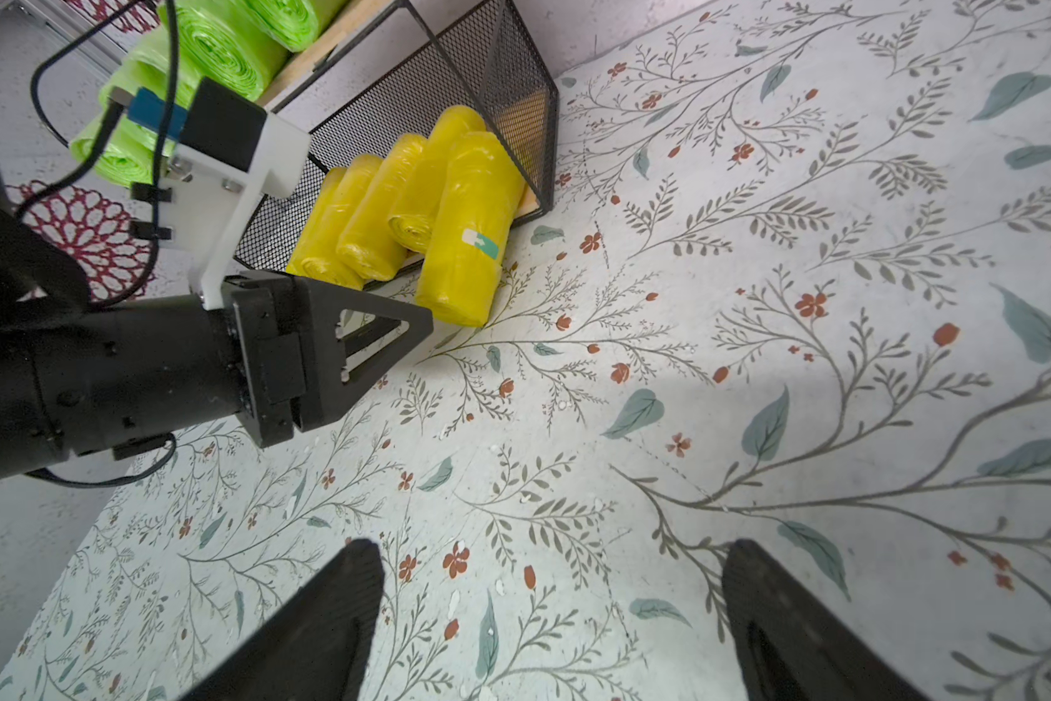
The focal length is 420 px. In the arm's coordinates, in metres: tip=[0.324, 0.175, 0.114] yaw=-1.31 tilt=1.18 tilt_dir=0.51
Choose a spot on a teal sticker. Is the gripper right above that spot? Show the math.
Teal sticker: at (470, 237)
Where the gripper would land: (687, 612)
Offset right in the image ~ -0.099 m
Offset up in the image ~ 0.208 m
Image right, in the arm's axes = (cos(yaw), sin(yaw)) = (cos(-1.31), sin(-1.31)) = (0.258, -0.966)
Image up, in the arm's axes = (-sin(yaw), cos(yaw)) = (0.966, 0.258)
Move = offset right * image right + offset up * image up = -0.099 * (0.258, -0.966) + 0.208 * (0.966, 0.258) = (0.175, 0.149) m
Goal = tip + move = (0.324, 0.175) + (0.175, 0.149) = (0.499, 0.324) m
Distance to move = sqrt(0.175**2 + 0.149**2) = 0.230 m
Lined up (within 0.02 m)? 0.230 >= 0.02, so no
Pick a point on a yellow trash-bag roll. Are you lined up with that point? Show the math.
Yellow trash-bag roll: at (483, 190)
Where the gripper would land: (687, 612)
Offset right in the image ~ -0.088 m
Offset up in the image ~ 0.242 m
Image right, in the arm's axes = (cos(yaw), sin(yaw)) = (cos(-1.31), sin(-1.31)) = (0.258, -0.966)
Image up, in the arm's axes = (-sin(yaw), cos(yaw)) = (0.966, 0.258)
Move = offset right * image right + offset up * image up = -0.088 * (0.258, -0.966) + 0.242 * (0.966, 0.258) = (0.211, 0.147) m
Goal = tip + move = (0.324, 0.175) + (0.211, 0.147) = (0.535, 0.322) m
Distance to move = sqrt(0.211**2 + 0.147**2) = 0.257 m
Lined up (within 0.02 m)? 0.257 >= 0.02, so no
